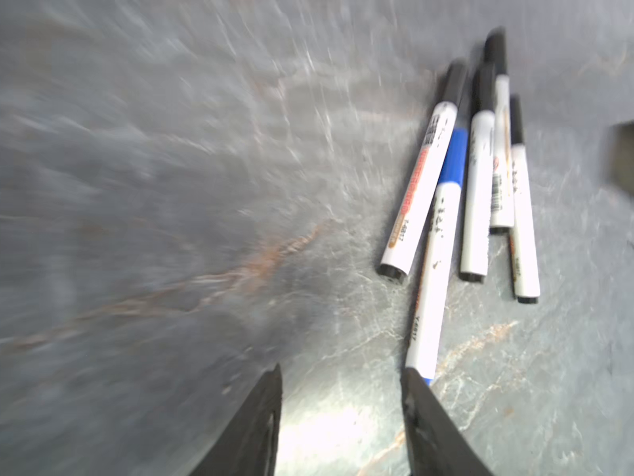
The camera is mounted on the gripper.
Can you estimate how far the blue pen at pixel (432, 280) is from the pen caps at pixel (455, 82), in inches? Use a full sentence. The distance of the pen caps at pixel (455, 82) from the blue pen at pixel (432, 280) is about 4.5 inches.
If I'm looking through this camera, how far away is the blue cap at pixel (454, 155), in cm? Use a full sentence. The depth of the blue cap at pixel (454, 155) is 15.4 centimetres.
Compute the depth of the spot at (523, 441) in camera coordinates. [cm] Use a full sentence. From the viewpoint of this photo, the spot at (523, 441) is 17.7 centimetres away.
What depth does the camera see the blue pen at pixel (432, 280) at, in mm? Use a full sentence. In camera coordinates, the blue pen at pixel (432, 280) has a depth of 141 millimetres.
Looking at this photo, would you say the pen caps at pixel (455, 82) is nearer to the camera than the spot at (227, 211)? No.
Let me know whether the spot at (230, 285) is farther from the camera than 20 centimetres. No.
